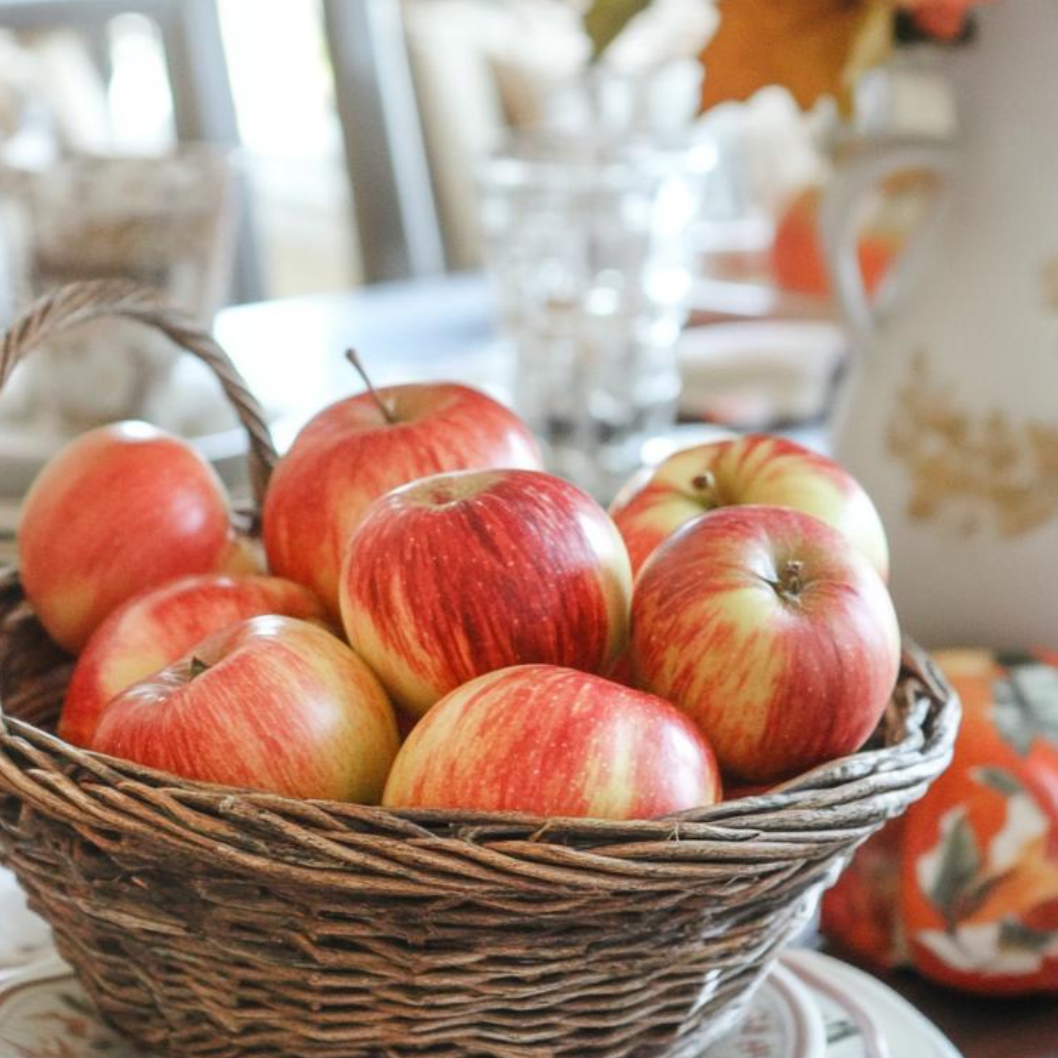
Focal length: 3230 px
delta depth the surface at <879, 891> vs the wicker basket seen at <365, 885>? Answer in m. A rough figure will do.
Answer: 0.20 m
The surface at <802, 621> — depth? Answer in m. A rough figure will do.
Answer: 0.74 m
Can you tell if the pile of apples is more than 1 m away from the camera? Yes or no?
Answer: No
